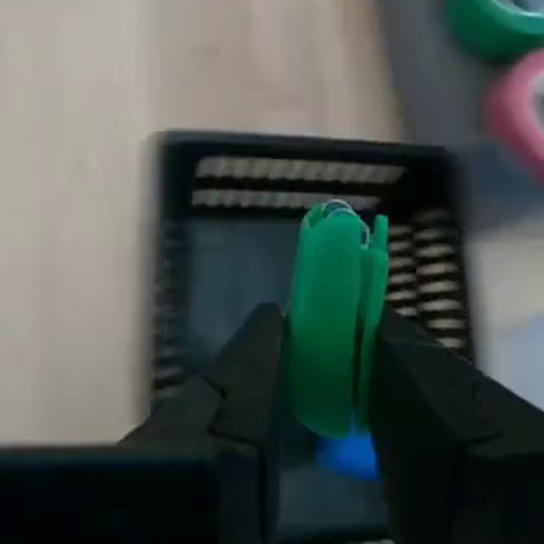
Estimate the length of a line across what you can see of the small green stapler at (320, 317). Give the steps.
Real size ~ 1.5 cm
Edge pixels: (289, 314), (377, 323)
Apparent size = sqrt((377 - 289)**2 + (323 - 314)**2) = 88 px
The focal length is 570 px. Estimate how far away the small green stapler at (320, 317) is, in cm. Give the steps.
Depth = focal length * real size / apparent size = 570 * 1.5 / 88 = 9.7 cm
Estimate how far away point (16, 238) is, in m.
0.22
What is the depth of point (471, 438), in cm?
6.1
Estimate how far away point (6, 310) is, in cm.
21.3
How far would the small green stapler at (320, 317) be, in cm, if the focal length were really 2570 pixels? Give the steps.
Depth = focal length * real size / apparent size = 2570 * 1.5 / 88 = 43.8 cm
